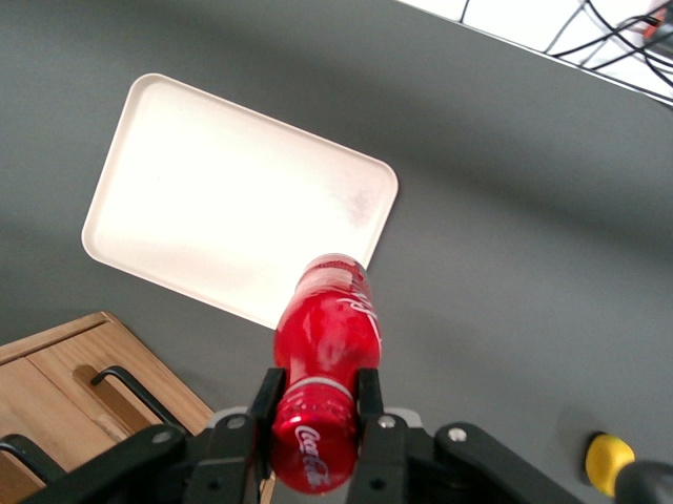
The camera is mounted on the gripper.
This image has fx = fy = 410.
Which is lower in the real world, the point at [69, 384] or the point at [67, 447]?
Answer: The point at [69, 384]
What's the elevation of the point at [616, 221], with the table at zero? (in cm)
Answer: 0.0 cm
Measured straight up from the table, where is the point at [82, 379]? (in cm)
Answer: 13.5 cm
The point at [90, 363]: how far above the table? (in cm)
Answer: 10.9 cm
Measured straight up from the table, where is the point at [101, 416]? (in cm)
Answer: 15.8 cm
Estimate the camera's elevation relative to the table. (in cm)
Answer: 55.9 cm
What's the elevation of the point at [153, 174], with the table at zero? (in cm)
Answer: 0.0 cm
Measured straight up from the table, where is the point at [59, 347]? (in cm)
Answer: 12.3 cm
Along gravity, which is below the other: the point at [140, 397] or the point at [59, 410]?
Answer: The point at [140, 397]
